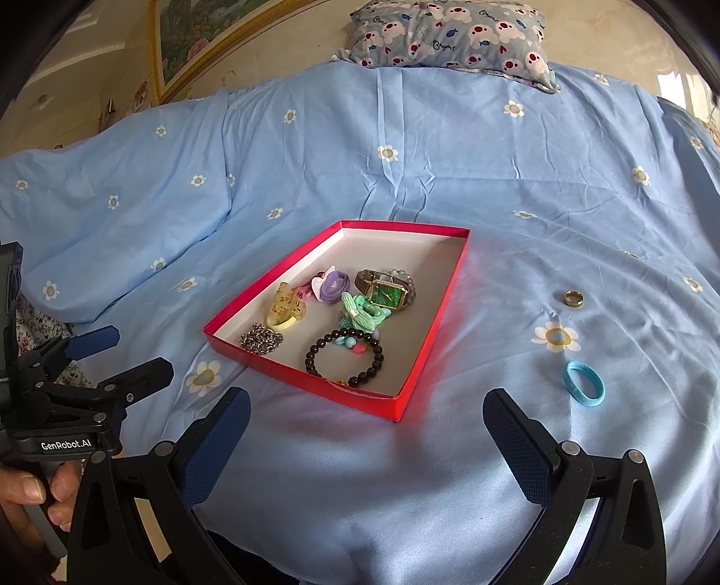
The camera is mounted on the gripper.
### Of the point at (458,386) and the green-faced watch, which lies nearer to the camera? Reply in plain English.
In this photo, of the point at (458,386) and the green-faced watch, the one closer to the camera is the point at (458,386).

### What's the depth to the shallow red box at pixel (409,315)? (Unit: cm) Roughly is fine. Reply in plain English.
The distance between the camera and the shallow red box at pixel (409,315) comes out to 26 centimeters.

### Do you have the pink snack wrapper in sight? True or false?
false

